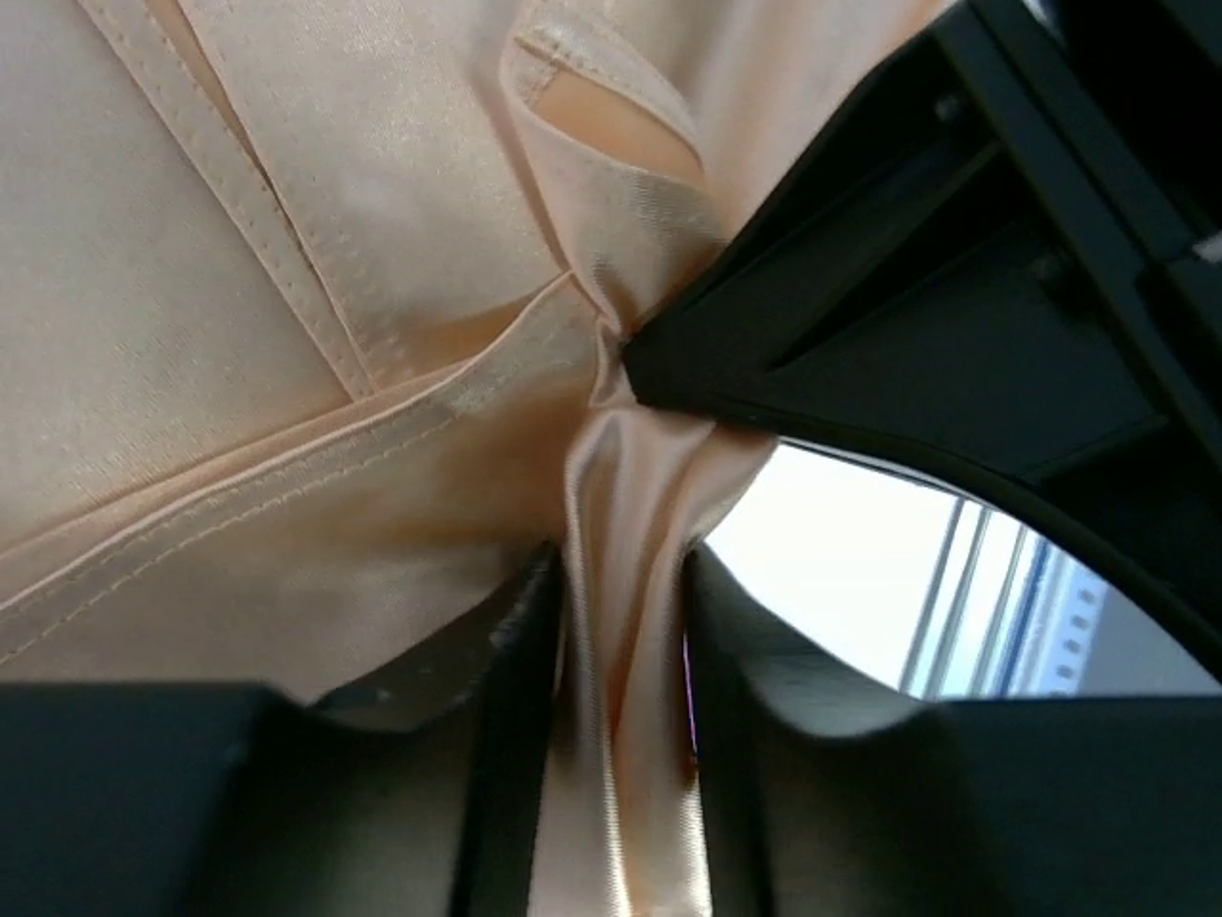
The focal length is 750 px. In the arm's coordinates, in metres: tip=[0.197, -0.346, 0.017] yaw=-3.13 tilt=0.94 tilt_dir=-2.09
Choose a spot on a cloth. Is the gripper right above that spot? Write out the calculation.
Cloth: at (337, 253)
Where the gripper would land: (613, 555)
Gap right in the image ~ -0.049 m
Gap up in the image ~ 0.056 m
Image right, in the arm's axes = (cos(yaw), sin(yaw)) = (cos(-3.13), sin(-3.13)) = (-1.000, -0.012)
Image up, in the arm's axes = (-sin(yaw), cos(yaw)) = (0.012, -1.000)
Move = gap right * image right + gap up * image up = -0.049 * (-1.000, -0.012) + 0.056 * (0.012, -1.000) = (0.050, -0.055) m
New position = tip + move = (0.197, -0.346) + (0.050, -0.055) = (0.247, -0.401) m
Length of the move = sqrt(0.050**2 + (-0.055)**2) = 0.074 m
Lined up (within 0.02 m)? 0.074 >= 0.02, so no
